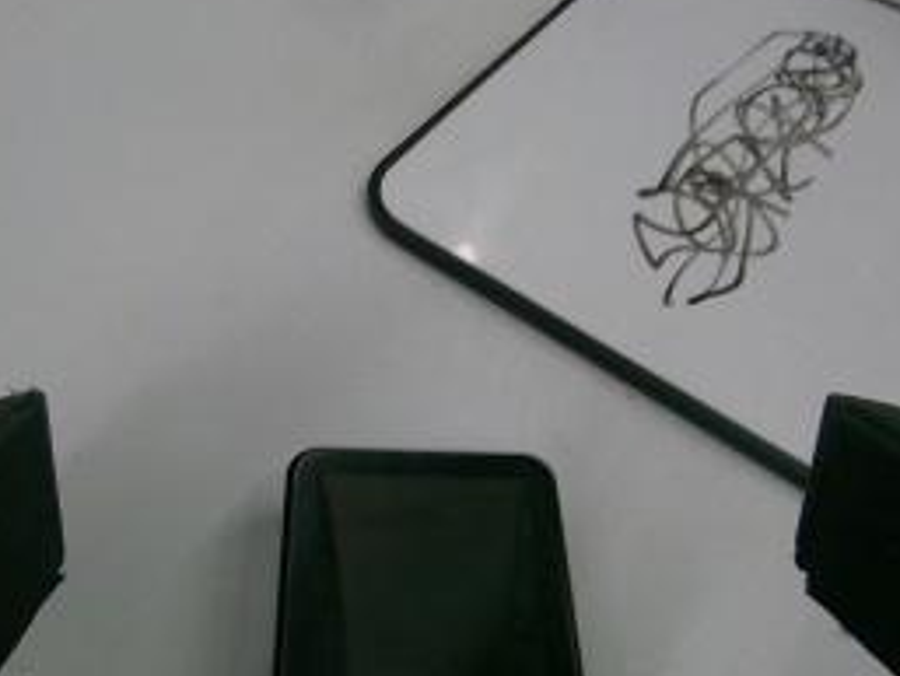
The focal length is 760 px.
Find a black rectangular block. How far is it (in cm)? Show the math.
Pixel: (425, 625)
Edges: (278, 618), (572, 618)
Size in the image = 572 - 278 = 294 px
Physical size ~ 4.9 cm
Distance from the camera = focal length * physical size / size in the image = 760 * 4.9 / 294 = 12.7 cm
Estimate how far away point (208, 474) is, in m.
0.167
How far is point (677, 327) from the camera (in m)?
0.190
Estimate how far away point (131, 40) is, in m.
0.247
